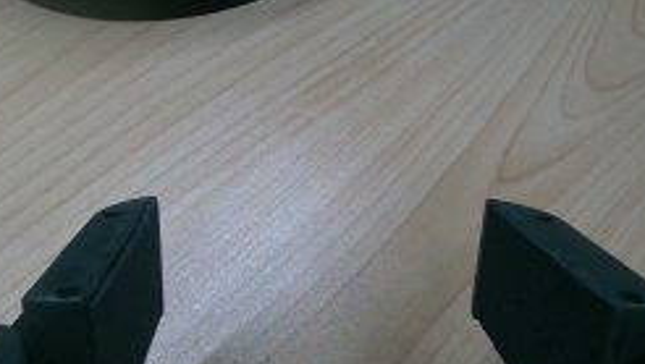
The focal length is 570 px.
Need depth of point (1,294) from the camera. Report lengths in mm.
123 mm
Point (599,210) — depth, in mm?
145 mm
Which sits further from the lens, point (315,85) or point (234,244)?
point (315,85)
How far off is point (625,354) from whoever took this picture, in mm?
69 mm
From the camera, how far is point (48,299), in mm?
65 mm
